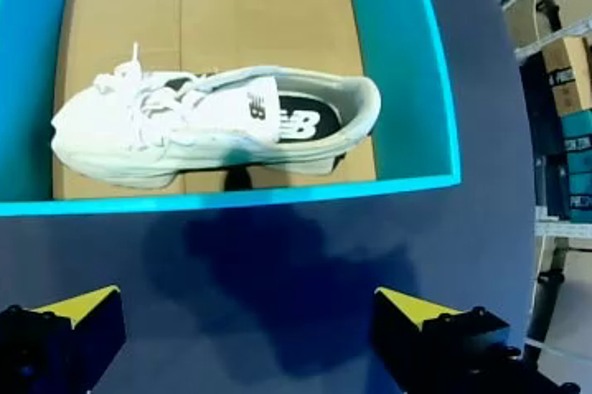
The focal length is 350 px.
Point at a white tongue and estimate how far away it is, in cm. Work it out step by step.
Location: (246, 107)
Edges: (195, 109), (279, 109)
Span in pixels = 279 - 195 = 84 px
Real span ≈ 6.3 cm
Depth = focal length * real span / span in pixels = 350 * 6.3 / 84 = 26.2 cm
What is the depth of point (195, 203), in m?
0.213
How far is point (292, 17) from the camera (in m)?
0.378
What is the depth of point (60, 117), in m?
0.274
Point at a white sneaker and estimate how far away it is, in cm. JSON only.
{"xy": [136, 129], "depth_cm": 26.1}
